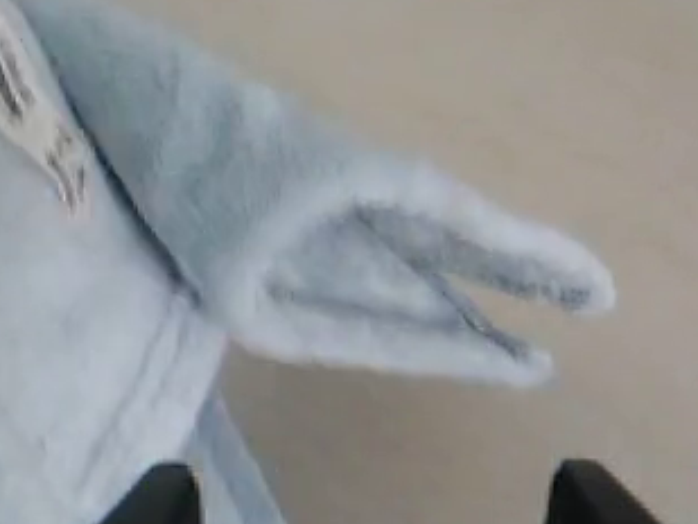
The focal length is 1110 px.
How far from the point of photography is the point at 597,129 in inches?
18.91

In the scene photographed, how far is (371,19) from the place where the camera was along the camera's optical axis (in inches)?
21.42

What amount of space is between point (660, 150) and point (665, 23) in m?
0.078

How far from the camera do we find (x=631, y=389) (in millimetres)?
406

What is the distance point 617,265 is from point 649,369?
48 mm

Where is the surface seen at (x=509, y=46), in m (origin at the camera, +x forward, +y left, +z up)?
(0.518, -0.075, 0.101)

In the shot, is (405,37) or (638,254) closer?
(638,254)

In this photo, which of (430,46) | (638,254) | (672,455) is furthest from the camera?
(430,46)

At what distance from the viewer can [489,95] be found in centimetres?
50.2

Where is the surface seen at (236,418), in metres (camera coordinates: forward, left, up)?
(0.430, 0.043, -0.060)

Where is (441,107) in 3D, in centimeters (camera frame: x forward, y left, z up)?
(50.3, -4.2, 7.0)

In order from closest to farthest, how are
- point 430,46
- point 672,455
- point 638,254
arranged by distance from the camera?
point 672,455 → point 638,254 → point 430,46

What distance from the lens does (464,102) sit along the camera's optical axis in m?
0.502

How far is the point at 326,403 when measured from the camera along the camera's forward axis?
1.397 ft

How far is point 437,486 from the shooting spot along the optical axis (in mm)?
398

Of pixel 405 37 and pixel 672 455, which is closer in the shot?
pixel 672 455

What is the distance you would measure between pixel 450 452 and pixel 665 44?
0.733 feet

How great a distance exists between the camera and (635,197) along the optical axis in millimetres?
455

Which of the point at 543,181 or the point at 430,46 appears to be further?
the point at 430,46

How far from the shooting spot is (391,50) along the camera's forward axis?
0.529 metres

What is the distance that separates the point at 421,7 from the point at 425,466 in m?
0.243

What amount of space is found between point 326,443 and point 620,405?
10.9 centimetres

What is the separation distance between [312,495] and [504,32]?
243 millimetres
